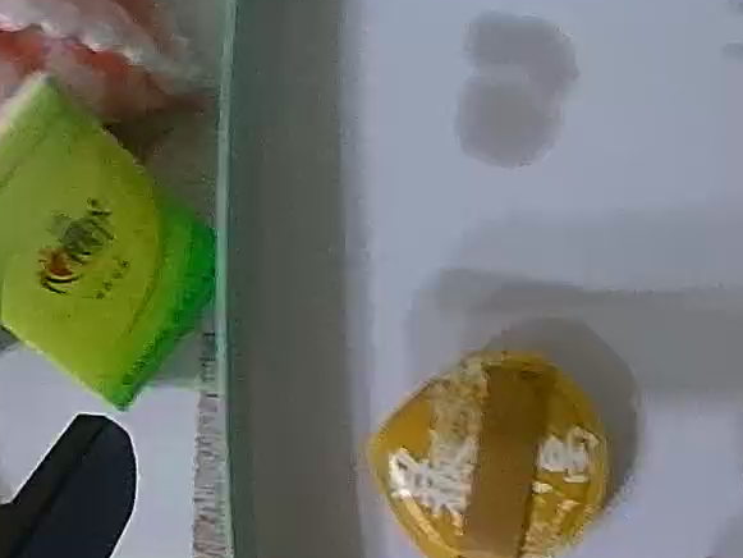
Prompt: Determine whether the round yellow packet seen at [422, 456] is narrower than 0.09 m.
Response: Yes

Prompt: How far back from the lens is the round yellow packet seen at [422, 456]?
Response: 160 mm

